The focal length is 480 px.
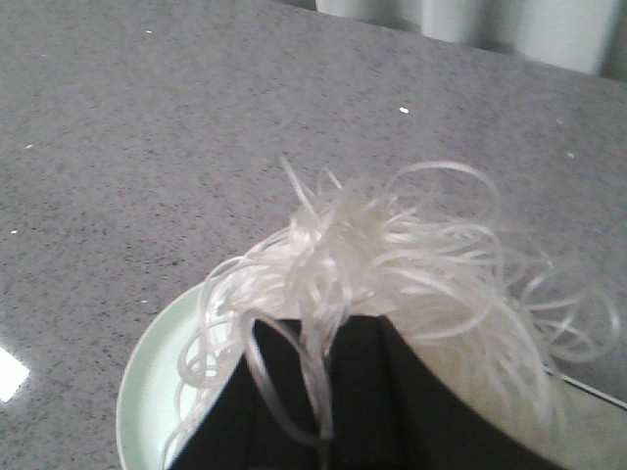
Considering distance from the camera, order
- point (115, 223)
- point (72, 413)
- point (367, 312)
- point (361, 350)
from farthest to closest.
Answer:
point (115, 223) > point (72, 413) > point (367, 312) > point (361, 350)

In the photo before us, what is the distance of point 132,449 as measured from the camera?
1.056 ft

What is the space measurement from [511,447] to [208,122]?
47.1cm

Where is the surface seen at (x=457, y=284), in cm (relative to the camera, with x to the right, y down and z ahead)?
(5.0, 2.1, 16.6)

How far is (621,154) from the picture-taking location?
1.329ft

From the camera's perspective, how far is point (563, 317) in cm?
34.5

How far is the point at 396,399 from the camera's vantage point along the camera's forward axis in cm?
8.5

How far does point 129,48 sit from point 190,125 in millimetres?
166

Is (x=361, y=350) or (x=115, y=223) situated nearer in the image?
(x=361, y=350)

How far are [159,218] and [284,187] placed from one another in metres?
0.12

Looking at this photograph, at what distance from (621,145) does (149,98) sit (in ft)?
1.52

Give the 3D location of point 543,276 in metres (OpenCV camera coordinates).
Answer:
(0.171, 0.039, 0.358)

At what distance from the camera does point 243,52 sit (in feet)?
1.80

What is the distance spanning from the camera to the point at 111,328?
0.39m

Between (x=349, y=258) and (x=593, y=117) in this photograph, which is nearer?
(x=349, y=258)

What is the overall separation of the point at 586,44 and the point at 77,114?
516mm

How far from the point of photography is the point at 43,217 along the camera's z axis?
468mm

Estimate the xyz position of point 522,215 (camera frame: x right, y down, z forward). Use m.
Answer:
(0.171, -0.006, 0.390)

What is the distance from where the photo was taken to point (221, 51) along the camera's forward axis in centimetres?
55.7

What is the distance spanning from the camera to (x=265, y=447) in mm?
72

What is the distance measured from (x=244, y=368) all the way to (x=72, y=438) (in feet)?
1.08

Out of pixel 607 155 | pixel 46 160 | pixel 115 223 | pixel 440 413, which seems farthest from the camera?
pixel 46 160

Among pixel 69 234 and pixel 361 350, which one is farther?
pixel 69 234
